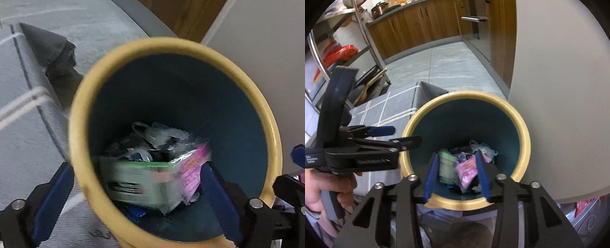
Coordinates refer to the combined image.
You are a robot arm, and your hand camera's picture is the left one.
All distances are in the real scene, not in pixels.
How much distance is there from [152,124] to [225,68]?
0.676ft

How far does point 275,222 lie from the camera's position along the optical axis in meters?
0.07

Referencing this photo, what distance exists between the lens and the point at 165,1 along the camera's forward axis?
1.465 feet

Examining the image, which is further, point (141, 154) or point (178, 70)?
point (141, 154)

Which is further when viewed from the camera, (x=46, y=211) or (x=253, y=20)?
(x=253, y=20)

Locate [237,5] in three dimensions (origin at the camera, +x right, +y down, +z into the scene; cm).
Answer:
(13.0, -17.2, 22.4)

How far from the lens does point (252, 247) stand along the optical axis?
51mm

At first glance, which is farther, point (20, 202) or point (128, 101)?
point (128, 101)

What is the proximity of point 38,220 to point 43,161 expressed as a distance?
0.12m

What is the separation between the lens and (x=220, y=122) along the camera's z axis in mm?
308

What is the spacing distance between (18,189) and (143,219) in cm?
23.4

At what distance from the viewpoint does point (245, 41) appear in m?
0.25

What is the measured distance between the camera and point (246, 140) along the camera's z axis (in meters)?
0.27

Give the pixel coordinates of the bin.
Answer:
[271, 137]

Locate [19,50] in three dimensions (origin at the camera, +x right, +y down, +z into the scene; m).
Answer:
(-0.178, -0.100, 0.199)

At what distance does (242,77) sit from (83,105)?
214 mm

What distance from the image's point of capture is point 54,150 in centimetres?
17.0

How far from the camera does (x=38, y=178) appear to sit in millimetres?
156

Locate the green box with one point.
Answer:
(136, 181)
